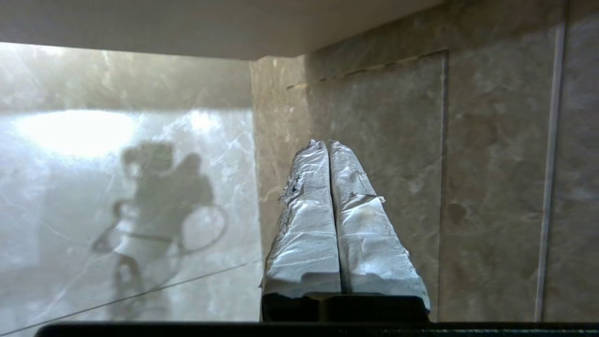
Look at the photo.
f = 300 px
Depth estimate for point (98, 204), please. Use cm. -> 53.0 cm
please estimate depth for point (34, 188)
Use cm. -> 48.2 cm
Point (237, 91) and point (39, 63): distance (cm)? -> 32.6 cm
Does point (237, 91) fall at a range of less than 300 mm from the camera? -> no
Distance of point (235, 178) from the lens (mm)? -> 660 mm
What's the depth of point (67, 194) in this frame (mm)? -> 505 mm
